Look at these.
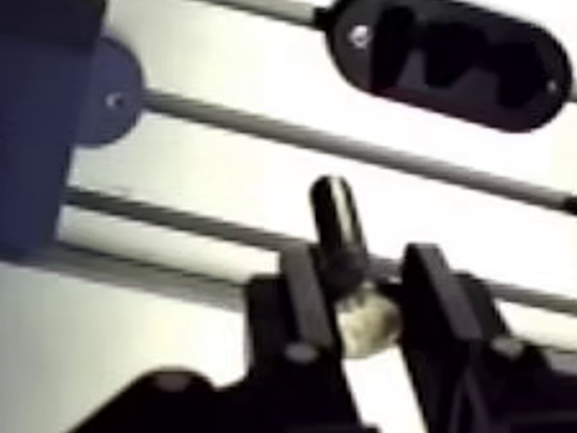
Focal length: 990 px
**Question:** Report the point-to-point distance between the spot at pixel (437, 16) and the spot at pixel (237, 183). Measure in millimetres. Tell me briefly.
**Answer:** Around 108 mm, point to point.

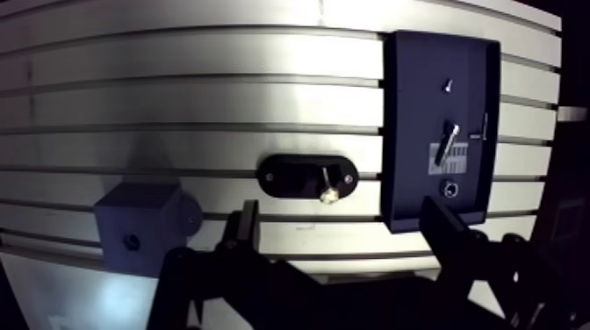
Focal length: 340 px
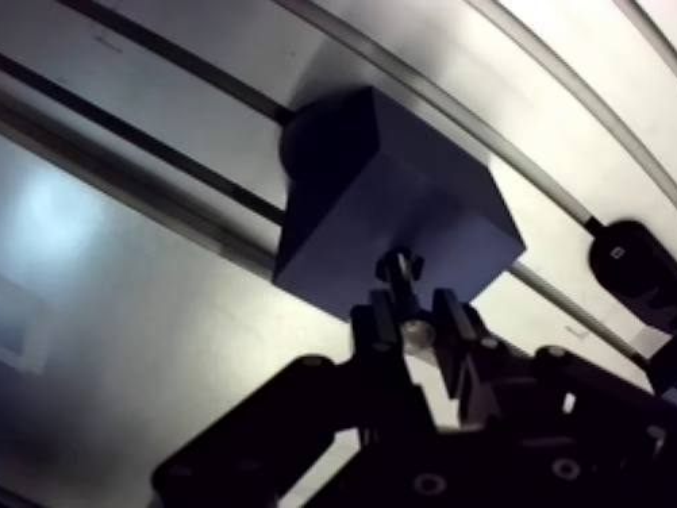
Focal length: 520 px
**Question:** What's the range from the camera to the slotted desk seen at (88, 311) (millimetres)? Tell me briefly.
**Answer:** Close to 302 mm.

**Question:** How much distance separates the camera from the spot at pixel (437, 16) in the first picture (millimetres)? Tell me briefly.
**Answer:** Around 373 mm.

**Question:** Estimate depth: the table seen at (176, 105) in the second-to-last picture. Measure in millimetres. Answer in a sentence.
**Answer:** That's 332 mm.

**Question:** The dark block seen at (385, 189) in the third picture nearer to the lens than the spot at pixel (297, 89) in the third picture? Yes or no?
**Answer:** Yes.

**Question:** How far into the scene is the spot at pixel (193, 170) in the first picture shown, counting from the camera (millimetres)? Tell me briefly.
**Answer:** Around 405 mm.

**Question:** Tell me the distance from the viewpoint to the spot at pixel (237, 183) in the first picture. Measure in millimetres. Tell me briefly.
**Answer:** Close to 409 mm.

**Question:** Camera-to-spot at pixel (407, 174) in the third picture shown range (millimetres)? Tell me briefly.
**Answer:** Estimated at 180 mm.

